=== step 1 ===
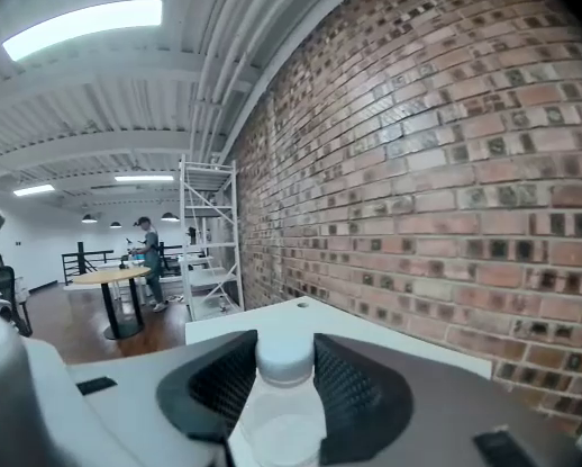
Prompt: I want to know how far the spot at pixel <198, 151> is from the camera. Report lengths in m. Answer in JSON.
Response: {"value_m": 2.61}

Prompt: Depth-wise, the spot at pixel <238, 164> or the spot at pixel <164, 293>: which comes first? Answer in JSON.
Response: {"value": "spot at pixel <238, 164>"}

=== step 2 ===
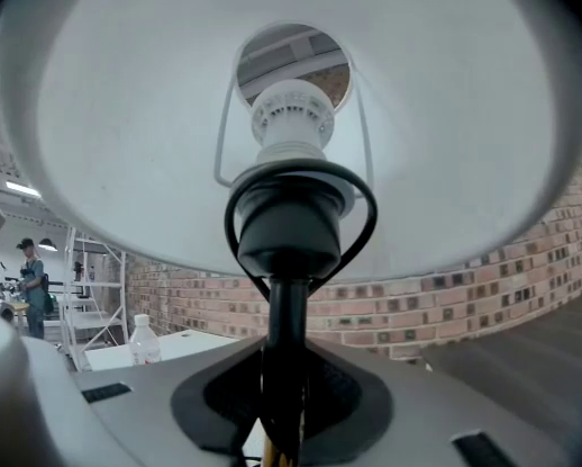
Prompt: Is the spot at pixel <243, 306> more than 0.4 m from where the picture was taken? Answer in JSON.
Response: {"value": true}

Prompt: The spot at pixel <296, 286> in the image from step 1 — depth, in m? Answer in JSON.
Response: {"value_m": 0.96}

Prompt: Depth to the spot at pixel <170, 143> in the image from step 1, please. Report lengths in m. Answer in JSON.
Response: {"value_m": 2.28}

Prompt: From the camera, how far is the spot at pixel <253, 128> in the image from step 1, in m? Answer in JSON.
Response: {"value_m": 1.46}

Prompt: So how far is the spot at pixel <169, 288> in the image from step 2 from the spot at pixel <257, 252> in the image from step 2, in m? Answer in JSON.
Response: {"value_m": 1.30}

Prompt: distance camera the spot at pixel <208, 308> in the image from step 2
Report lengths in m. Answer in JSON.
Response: {"value_m": 0.82}

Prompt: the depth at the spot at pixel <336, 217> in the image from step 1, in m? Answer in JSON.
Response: {"value_m": 0.70}

